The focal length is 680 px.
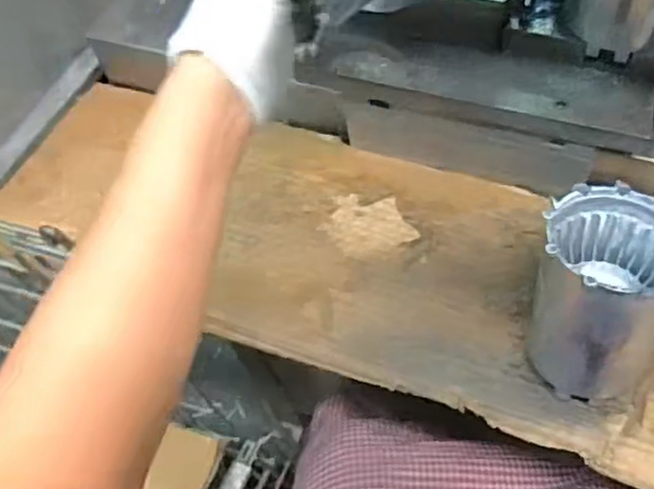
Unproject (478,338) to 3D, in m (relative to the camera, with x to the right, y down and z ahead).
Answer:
(0.118, 0.069, 0.495)

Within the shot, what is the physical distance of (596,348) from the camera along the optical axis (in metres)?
0.415

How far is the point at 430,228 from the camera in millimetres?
558

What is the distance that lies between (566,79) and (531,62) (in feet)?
0.106

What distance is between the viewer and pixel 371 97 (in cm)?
54.9

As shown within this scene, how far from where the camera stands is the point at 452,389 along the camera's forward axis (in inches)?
18.83

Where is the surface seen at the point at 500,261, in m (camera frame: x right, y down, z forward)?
(0.143, 0.013, 0.526)

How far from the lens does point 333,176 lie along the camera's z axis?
60.2 centimetres

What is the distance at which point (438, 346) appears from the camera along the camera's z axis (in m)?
0.497

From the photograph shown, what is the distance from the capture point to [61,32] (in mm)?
717

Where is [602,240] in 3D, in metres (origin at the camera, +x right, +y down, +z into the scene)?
(0.197, -0.003, 0.450)

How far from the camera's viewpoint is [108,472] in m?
0.326

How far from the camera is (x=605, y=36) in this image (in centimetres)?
48.0
